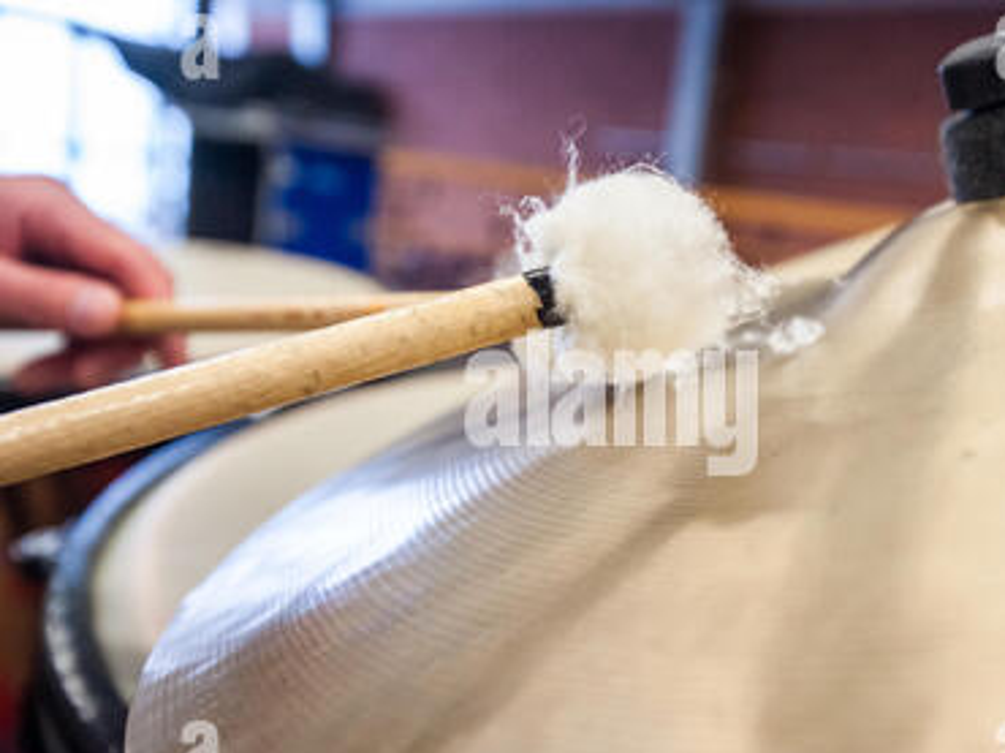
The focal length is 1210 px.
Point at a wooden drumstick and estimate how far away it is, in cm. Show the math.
Location: (253, 313)
Opposite edges: (120, 319), (435, 297)
Size in the image = √((435 − 120)² + (319 − 297)²) = 316 px
Physical size ≈ 17.0 cm
Distance from the camera = focal length × physical size / size in the image = 1210 × 17.0 / 316 = 65.1 cm
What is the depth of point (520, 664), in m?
0.449
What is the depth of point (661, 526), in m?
0.473
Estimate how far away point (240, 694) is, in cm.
49.1
